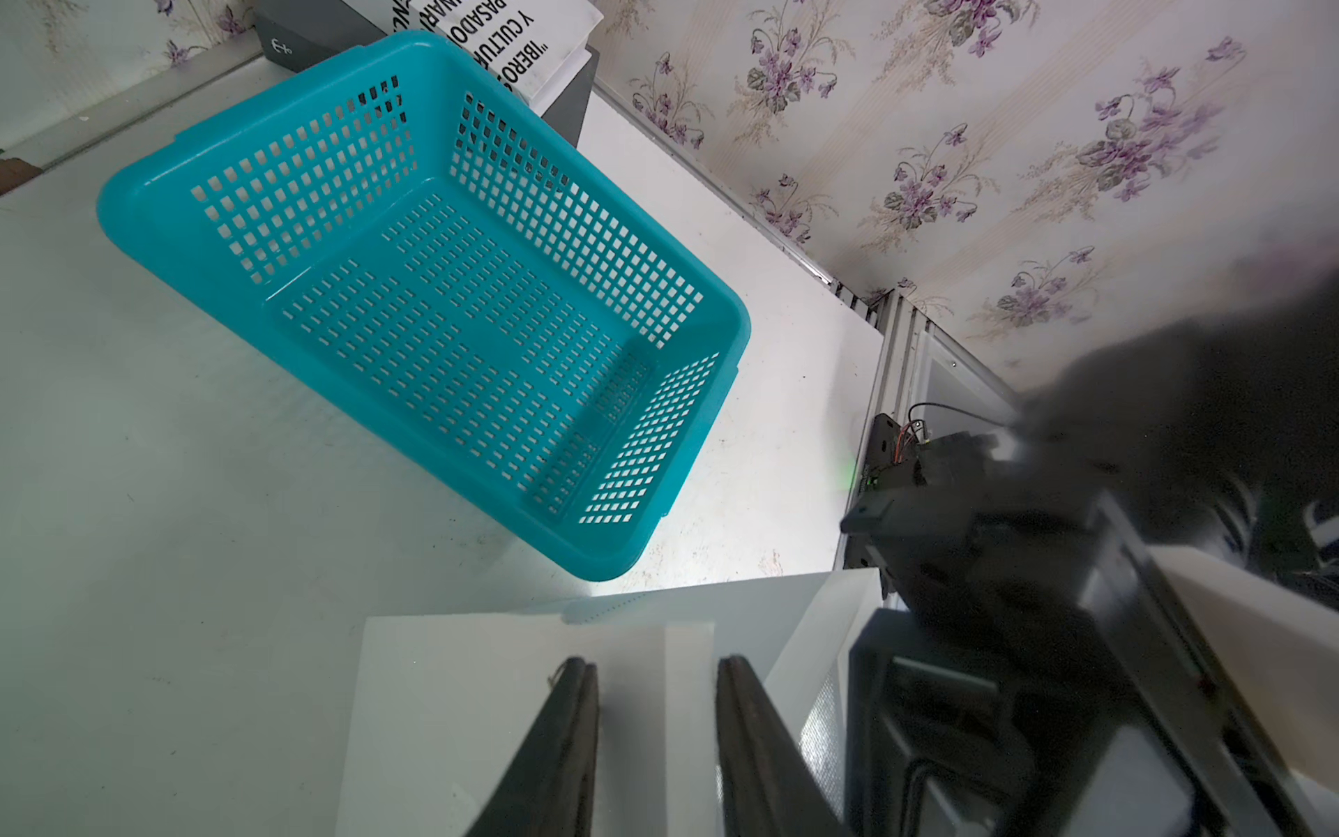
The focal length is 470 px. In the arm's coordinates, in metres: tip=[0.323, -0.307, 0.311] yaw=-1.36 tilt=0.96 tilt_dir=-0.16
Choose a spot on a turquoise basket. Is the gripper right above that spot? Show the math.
Turquoise basket: pixel (374, 216)
Where the gripper would land: (661, 678)
Gap right in the picture ≈ -0.127 m
Gap up in the picture ≈ 0.314 m
Picture right, in the arm's axes = (cos(yaw), sin(yaw)) = (cos(-1.36), sin(-1.36)) = (0.209, -0.978)
Picture up, in the arm's axes = (-sin(yaw), cos(yaw)) = (0.978, 0.209)
Move = gap right * picture right + gap up * picture up = -0.127 * (0.209, -0.978) + 0.314 * (0.978, 0.209) = (0.281, 0.190) m
New position = tip + move = (0.323, -0.307) + (0.281, 0.190) = (0.604, -0.117) m
Length of the move = sqrt(0.281^2 + 0.190^2) = 0.339 m
Lined up (within 0.02 m)? 0.339 >= 0.02, so no
